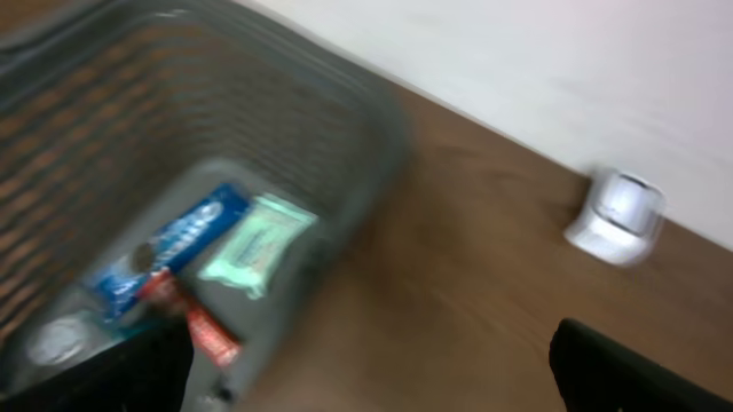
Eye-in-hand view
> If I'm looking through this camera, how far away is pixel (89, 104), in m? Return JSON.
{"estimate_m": 0.346}
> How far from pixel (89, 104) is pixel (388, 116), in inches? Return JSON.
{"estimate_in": 11.1}
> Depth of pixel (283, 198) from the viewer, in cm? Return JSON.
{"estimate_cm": 52.6}
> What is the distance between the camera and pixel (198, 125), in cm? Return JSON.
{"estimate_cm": 47.2}
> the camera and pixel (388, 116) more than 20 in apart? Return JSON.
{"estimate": false}
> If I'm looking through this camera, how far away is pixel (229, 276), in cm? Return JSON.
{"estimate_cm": 44.8}
